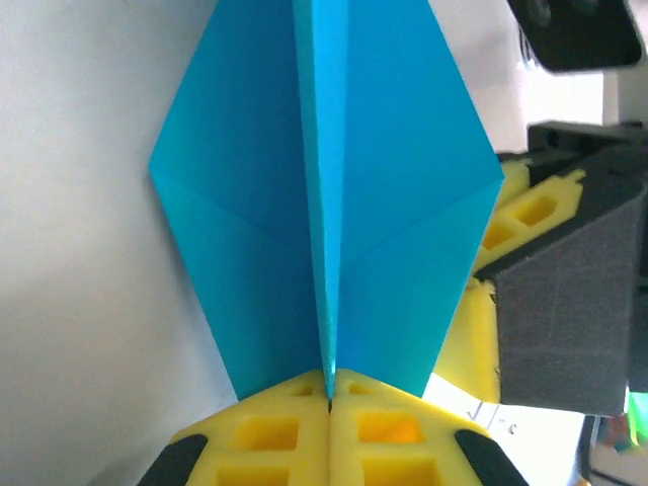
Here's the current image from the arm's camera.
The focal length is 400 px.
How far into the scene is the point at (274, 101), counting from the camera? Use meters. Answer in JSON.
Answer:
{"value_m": 0.073}
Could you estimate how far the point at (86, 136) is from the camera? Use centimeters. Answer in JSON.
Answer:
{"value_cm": 7.1}
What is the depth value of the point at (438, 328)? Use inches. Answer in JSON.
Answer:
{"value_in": 3.4}
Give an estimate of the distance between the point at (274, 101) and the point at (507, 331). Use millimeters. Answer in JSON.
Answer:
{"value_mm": 71}
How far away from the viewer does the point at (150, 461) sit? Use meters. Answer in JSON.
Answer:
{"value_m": 0.086}
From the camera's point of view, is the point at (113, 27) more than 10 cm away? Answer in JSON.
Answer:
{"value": false}
